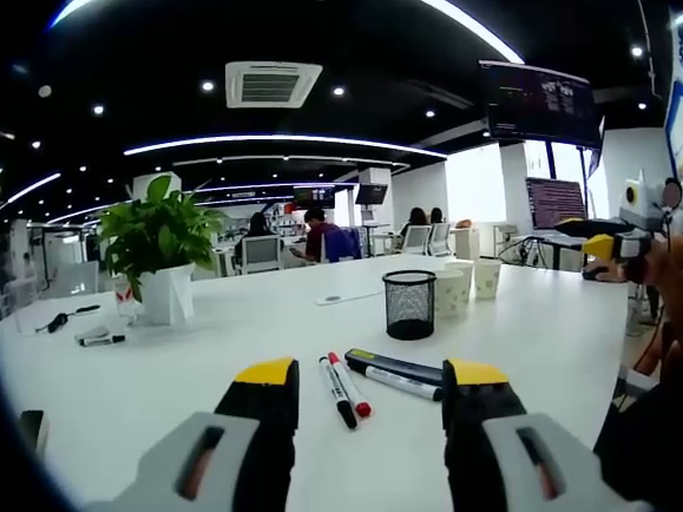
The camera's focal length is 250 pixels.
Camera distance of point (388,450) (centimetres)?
~16.1 cm
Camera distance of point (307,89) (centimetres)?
~226.9 cm
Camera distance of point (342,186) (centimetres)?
~561.4 cm
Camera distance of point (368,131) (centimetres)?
~448.3 cm
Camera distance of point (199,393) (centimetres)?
~23.9 cm
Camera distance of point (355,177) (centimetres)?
~585.2 cm
